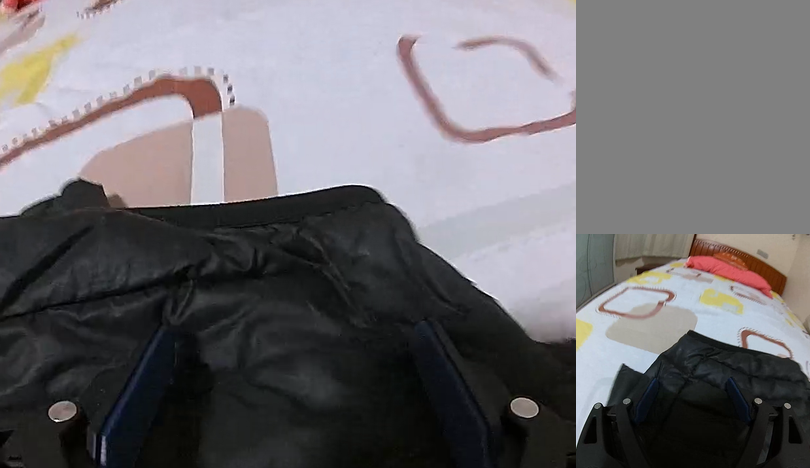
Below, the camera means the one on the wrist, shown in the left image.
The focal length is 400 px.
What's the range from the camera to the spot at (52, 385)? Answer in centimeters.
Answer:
13.2
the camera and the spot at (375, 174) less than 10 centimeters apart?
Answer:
no
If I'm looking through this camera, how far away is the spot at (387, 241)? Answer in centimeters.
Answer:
14.7
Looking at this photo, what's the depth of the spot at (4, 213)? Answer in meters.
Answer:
0.242
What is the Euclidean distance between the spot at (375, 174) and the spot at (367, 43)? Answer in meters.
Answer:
0.134
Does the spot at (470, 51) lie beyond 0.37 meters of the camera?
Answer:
no
